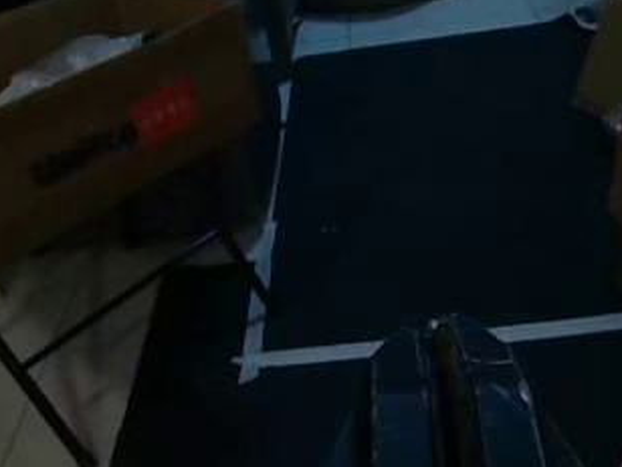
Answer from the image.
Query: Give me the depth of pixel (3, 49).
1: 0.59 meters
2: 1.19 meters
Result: 2
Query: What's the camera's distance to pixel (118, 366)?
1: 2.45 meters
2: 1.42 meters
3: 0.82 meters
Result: 2
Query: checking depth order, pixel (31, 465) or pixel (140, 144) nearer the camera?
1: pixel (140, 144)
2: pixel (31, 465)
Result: 1
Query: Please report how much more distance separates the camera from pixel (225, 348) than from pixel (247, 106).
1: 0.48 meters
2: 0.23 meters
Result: 2
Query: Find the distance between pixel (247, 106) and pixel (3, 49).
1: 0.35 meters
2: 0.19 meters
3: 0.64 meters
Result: 1
